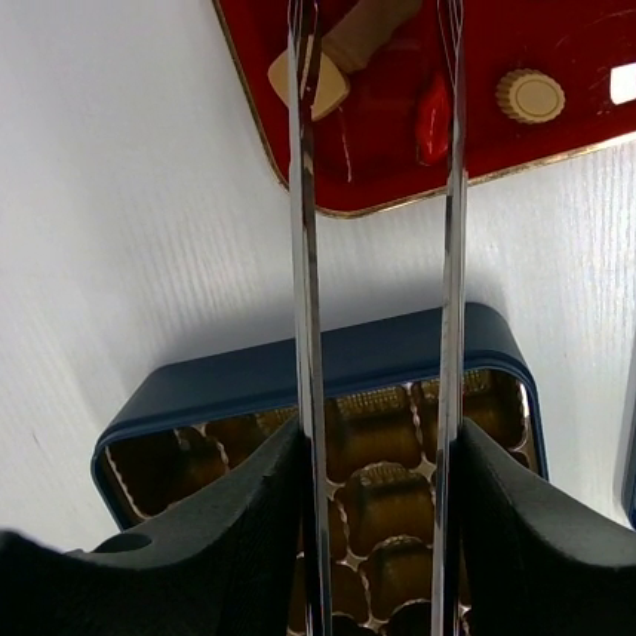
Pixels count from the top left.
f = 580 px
(1) A stop to keep the tan round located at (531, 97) from being shoved away by the gripper should go on which side of the tan round, left or right, in the camera's view? Return JSON.
Solution: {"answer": "right"}
(2) If someone accidentally deleted half the image and the tan round vanished, which half went, left or right? Return JSON.
Solution: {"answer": "right"}
